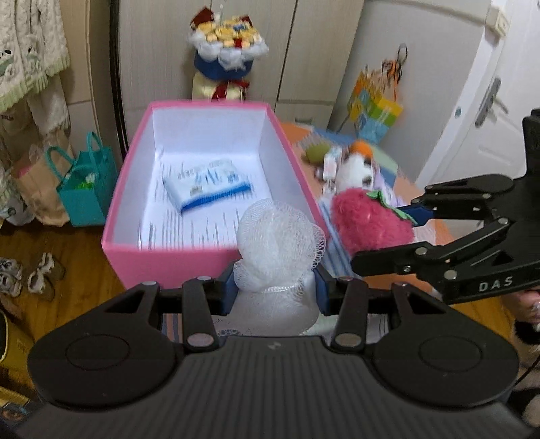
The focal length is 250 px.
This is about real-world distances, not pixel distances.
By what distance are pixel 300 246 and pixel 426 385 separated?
9.8cm

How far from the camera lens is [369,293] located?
93 mm

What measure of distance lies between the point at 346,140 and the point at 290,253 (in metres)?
0.583

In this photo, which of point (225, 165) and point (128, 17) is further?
point (128, 17)

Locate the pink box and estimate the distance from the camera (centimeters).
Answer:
[209,260], 20.8 centimeters

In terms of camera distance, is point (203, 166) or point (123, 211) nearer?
point (123, 211)

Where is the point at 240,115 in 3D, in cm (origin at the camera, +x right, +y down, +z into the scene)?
(-5.4, -15.8, 41.0)

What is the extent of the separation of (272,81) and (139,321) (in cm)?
115.5

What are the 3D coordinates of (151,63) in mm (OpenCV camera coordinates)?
(-472, -563, 781)

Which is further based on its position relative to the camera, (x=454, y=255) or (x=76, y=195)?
(x=76, y=195)

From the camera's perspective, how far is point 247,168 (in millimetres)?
446

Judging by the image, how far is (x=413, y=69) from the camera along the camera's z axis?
0.743 m

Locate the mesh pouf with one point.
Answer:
(277, 243)

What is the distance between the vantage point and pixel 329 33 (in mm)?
939

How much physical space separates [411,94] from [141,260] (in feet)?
3.267

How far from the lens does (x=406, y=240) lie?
0.151 meters

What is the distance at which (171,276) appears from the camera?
21.6 centimetres

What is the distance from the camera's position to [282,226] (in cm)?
13.5

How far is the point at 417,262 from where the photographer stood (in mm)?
123
